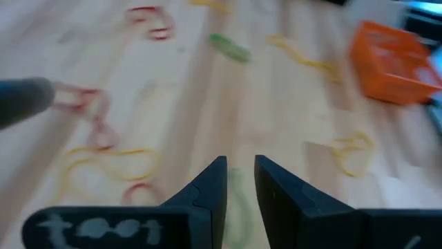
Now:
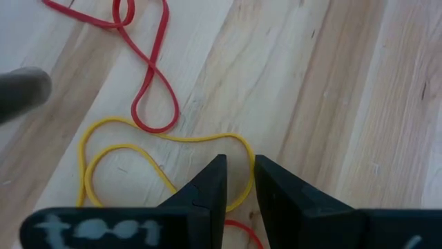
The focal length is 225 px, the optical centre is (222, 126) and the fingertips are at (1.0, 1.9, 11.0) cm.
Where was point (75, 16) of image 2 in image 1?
[54, 107]
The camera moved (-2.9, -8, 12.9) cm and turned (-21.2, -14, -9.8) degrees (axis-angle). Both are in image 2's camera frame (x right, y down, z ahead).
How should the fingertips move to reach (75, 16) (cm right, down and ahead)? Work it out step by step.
In image 1: (54, 107)
Lens distortion: small
Without the rotation = (54, 107) rotated by (21.2, 14, 9.8) degrees = (126, 1)
Disparity in x = 126 − 75 = 51 px
Pixels from centre = 126 − 222 = -96 px
Depth = (focal length × move right − pixels from centre × move ahead) ÷ disparity = (225 × (-2.9) − (-96) × 12.9) ÷ 51 = (-652.5 − (-1238.4)) ÷ 51 = 585.9 ÷ 51 = 11.5 cm
Right of the camera = (x − centre x) × depth ÷ focal length = (75 − 222) × 11.5 ÷ 225 = -7.5 cm
Down from the camera = (y − centre y) × depth ÷ focal length = (16 − 126) × 11.5 ÷ 225 = -5.6 cm
From the fingertips = (right, down, depth) − fingertips = (-7.5, -5.6, 11.5) − (1.0, 1.9, 11.0) = (-8.5, -7.5, 0.5) cm
Between the fingers? no
